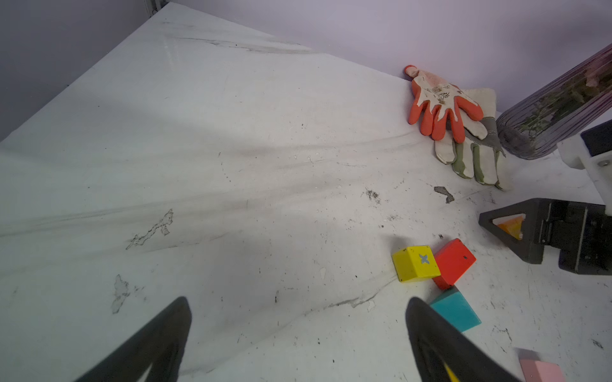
Operator: Is a gripper opening of 5.5 centimeters too small to fit around the yellow cube @ (x=415, y=264)?
Robot: No.
Operator: What is the camera-frame offset (left/right, up/down, forward/back) of the red block @ (x=455, y=259) relative to the teal block @ (x=451, y=305)? Answer in centimetres. Roughly is fine.
Robot: 3 to the right; 3 up; 4 forward
